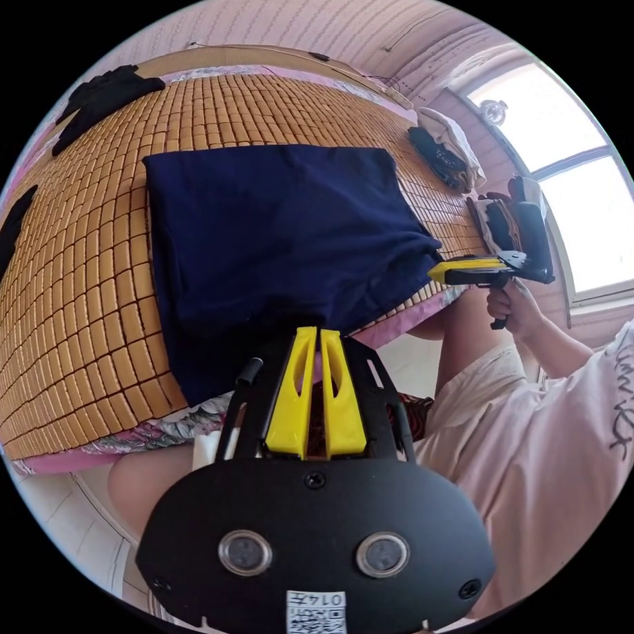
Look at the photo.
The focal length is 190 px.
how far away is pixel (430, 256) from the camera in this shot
39.4 centimetres

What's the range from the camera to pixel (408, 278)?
35.9 centimetres

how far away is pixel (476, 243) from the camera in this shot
62.6 centimetres

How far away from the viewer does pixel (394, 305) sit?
33.3 centimetres

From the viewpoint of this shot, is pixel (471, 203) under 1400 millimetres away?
yes

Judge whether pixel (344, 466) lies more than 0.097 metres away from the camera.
no

